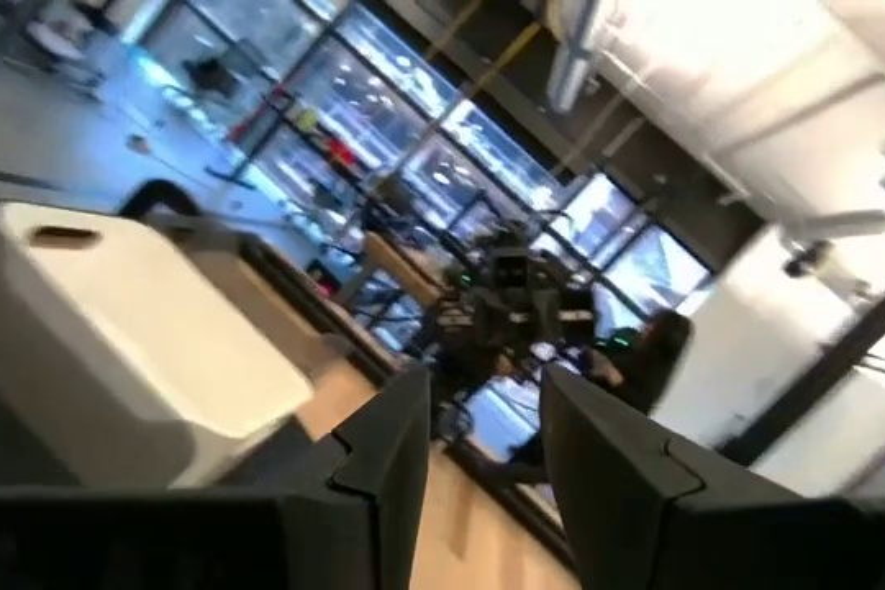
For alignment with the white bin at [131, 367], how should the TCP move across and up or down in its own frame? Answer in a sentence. To center the white bin at [131, 367] on the tool axis, the gripper moves 168mm to the left and 69mm down.
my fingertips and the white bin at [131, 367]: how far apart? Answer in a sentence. From the fingertips, the distance to the white bin at [131, 367] comes to 232mm.
